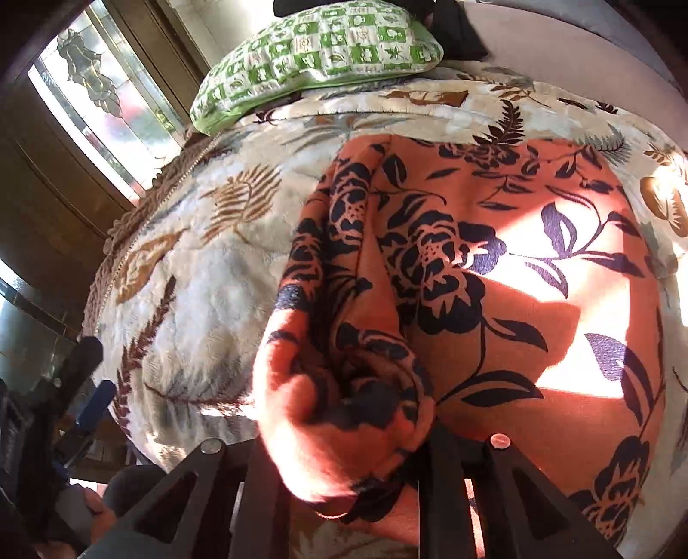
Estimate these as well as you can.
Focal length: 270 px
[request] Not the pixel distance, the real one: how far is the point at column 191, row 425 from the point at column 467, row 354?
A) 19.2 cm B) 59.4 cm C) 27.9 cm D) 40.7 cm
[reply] A) 19.2 cm
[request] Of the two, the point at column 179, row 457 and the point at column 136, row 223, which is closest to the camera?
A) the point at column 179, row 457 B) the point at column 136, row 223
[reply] A) the point at column 179, row 457
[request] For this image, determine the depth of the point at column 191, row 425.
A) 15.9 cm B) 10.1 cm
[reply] A) 15.9 cm
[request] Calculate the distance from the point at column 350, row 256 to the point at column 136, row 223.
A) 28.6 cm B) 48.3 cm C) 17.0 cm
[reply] B) 48.3 cm
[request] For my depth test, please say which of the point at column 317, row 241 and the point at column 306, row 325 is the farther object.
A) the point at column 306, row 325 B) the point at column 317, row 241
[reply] B) the point at column 317, row 241
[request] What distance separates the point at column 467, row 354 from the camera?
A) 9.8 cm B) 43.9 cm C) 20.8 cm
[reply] A) 9.8 cm
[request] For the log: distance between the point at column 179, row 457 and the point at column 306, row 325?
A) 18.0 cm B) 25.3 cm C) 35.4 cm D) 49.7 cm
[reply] A) 18.0 cm
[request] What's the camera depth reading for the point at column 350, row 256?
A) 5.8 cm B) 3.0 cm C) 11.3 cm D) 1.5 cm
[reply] C) 11.3 cm
